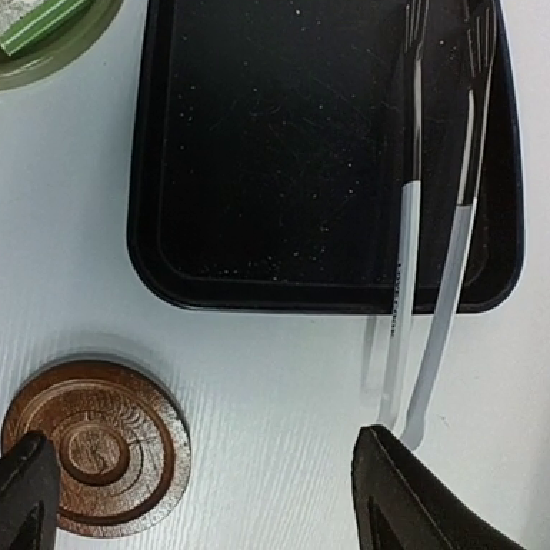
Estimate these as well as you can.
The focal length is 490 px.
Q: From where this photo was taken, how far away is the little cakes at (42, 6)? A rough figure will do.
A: roughly 25 centimeters
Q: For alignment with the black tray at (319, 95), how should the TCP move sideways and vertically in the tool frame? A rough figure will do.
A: right: 7 centimeters and up: 2 centimeters
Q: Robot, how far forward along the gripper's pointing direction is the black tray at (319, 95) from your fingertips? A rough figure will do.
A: roughly 23 centimeters
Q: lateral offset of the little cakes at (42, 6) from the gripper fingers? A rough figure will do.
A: left: 9 centimeters
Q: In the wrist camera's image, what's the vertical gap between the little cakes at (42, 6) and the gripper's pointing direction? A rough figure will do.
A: up: 8 centimeters
